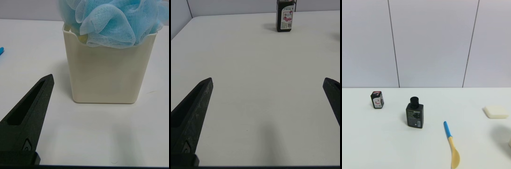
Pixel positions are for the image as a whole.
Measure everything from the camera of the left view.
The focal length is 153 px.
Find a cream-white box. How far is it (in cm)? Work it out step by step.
Pixel: (109, 72)
Edges: (68, 62), (145, 70)
Size in the image = √((145 − 68)² + (70 − 62)²) = 77 px
True size ≈ 10.7 cm
Depth = focal length × true size ÷ size in the image = 153 × 10.7 ÷ 77 = 21.3 cm
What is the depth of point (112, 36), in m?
0.16
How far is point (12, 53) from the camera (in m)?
0.39
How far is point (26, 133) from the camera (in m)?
0.07
